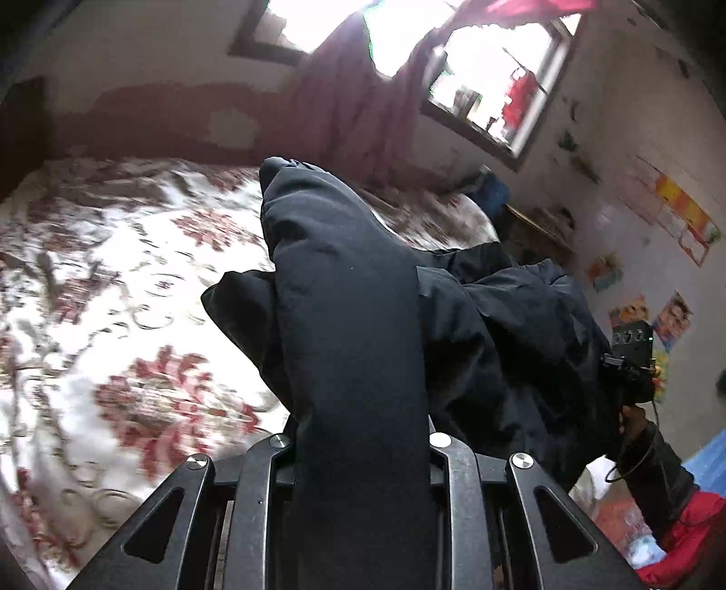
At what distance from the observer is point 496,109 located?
1.158 m

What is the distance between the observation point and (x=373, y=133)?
3.320 ft

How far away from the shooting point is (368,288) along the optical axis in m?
0.108

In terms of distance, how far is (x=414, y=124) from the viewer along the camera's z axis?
3.404ft

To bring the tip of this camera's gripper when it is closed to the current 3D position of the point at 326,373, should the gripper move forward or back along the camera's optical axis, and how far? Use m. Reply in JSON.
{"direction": "back", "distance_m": 0.045}

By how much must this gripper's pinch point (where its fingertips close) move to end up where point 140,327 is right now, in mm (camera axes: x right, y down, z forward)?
(-269, -21, 140)

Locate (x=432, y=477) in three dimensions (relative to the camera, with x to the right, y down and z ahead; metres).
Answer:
(0.023, 0.049, 0.073)

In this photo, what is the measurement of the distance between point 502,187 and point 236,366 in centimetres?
148.5

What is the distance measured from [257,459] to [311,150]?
1188 millimetres

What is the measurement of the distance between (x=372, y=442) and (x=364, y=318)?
4.2 centimetres

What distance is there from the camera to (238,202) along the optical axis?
0.684 metres

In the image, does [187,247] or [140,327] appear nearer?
[140,327]

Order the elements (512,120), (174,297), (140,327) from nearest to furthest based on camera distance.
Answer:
1. (140,327)
2. (174,297)
3. (512,120)

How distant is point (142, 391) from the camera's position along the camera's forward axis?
8.68 inches

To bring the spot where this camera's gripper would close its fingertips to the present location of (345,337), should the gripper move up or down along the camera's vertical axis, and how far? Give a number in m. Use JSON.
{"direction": "up", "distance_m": 0.028}

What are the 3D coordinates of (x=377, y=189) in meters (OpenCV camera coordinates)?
(0.082, -0.557, 1.139)

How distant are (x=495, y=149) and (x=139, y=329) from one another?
1.806m

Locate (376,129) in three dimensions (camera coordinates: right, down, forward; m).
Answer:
(0.077, -0.797, 1.002)

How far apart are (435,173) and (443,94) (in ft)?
1.487

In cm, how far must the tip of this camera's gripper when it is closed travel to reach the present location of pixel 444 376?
4.4

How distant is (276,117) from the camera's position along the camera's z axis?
2.833ft

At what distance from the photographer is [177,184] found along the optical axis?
63.6 centimetres

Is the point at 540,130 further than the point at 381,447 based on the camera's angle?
Yes

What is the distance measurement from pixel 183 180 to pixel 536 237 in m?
1.810

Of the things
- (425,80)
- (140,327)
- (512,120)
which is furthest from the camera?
(512,120)

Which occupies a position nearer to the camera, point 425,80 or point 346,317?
point 346,317

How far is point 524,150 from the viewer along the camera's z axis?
53.12 inches
